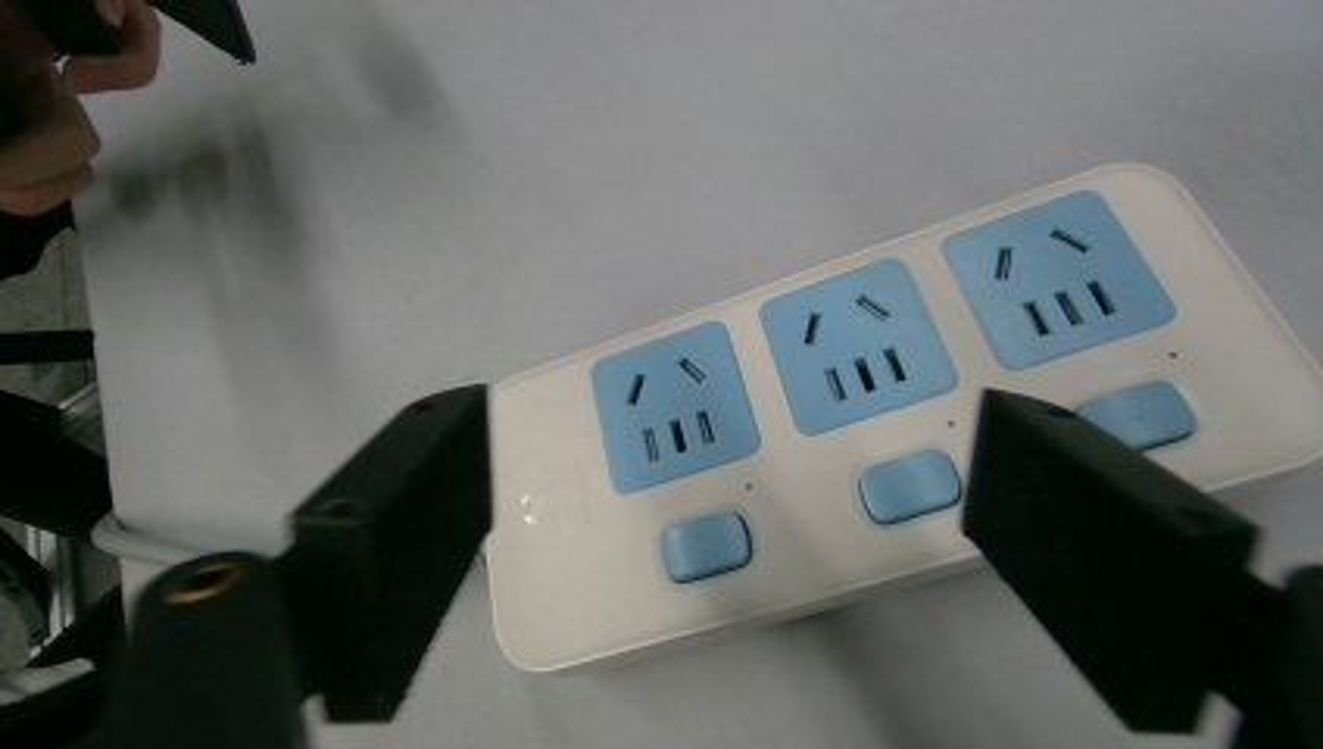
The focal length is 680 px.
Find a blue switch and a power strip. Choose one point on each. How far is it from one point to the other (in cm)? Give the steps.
Blue switch: at (703, 547), depth ≈ 13.9 cm
Power strip: at (875, 388), depth ≈ 14.2 cm
Difference across the image ≈ 4.9 cm
Depth difference = 14.2 - 13.9 = 0.3 cm
Straight-line distance = √(difference across the image² + depth difference²) = √(4.9² + 0.3²) = 4.9 cm
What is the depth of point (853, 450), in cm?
13.8
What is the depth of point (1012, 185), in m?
0.182
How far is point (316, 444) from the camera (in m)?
0.220
